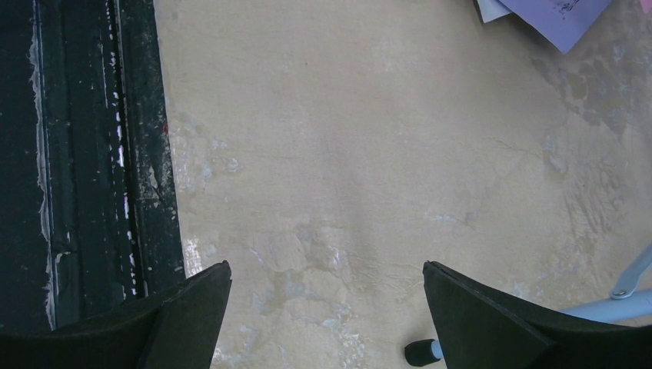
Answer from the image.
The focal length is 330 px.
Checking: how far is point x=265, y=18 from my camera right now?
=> About 32.4 centimeters.
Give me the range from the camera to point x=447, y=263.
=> About 30.0 centimeters.
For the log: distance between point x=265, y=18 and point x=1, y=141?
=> About 25.2 centimeters.
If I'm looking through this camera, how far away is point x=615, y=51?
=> About 34.8 centimeters.
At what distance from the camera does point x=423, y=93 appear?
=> About 32.4 centimeters.
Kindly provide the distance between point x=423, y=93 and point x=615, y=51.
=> About 21.9 centimeters.
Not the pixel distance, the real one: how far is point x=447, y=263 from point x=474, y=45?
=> About 21.9 centimeters.
